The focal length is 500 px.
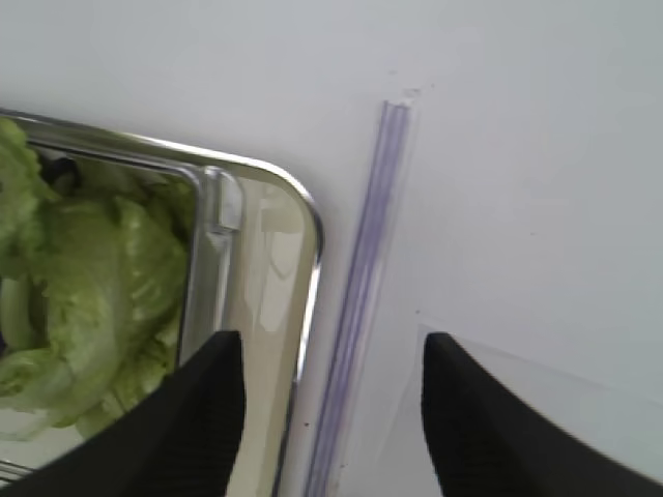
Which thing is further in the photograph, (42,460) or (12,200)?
(42,460)

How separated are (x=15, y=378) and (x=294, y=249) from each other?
12.9 cm

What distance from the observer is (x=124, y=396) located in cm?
21.1

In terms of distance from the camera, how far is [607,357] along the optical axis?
0.733 feet

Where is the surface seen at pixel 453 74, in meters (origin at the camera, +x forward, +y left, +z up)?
(0.205, -0.048, 0.064)

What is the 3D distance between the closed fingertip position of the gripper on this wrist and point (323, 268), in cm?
10.7

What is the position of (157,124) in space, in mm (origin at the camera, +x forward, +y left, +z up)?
(218, 76, 46)

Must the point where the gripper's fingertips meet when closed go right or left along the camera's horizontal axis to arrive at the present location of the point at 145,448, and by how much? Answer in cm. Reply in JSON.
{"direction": "left", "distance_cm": 2.7}

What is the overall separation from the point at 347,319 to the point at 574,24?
15.2 cm

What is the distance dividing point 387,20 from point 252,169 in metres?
0.08

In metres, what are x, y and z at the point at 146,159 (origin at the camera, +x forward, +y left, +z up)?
(0.179, 0.066, 0.026)

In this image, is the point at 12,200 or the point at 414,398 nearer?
the point at 12,200

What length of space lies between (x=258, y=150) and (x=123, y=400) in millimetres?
119

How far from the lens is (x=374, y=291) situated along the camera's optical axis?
226 millimetres

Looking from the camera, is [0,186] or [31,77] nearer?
[0,186]

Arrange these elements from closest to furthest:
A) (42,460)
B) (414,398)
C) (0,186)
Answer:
(0,186)
(414,398)
(42,460)

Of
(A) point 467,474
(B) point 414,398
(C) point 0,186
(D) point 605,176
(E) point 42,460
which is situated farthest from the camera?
(E) point 42,460

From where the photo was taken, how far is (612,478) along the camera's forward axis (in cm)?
6.5

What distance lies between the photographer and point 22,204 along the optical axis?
177mm

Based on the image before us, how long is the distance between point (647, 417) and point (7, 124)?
281 millimetres

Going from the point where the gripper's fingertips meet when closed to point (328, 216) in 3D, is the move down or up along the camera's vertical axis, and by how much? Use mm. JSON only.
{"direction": "up", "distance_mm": 40}

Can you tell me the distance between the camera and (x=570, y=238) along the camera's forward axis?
214 mm

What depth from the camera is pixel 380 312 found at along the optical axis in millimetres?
227

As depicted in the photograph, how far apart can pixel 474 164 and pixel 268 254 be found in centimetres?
9.7

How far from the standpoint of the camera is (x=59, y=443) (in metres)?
0.25

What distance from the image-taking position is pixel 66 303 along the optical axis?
19.2cm

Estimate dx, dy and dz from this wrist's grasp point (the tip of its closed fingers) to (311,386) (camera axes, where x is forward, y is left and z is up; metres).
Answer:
(0.118, 0.011, -0.039)
